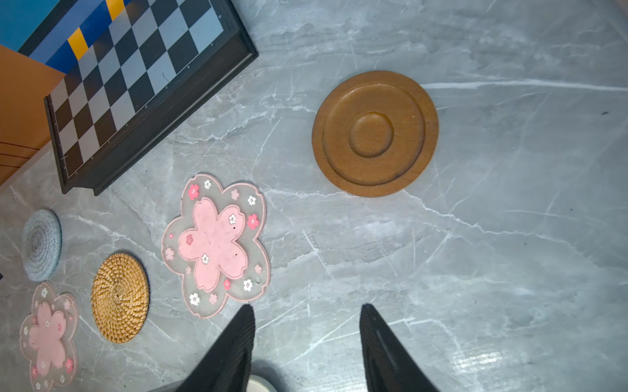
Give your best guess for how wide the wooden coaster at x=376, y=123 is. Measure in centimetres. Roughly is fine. 11 cm
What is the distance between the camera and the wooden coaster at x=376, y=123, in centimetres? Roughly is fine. 20 cm
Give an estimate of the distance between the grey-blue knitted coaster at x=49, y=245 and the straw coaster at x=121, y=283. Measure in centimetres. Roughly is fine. 18 cm
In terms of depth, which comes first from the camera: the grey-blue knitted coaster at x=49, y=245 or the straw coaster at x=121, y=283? the straw coaster
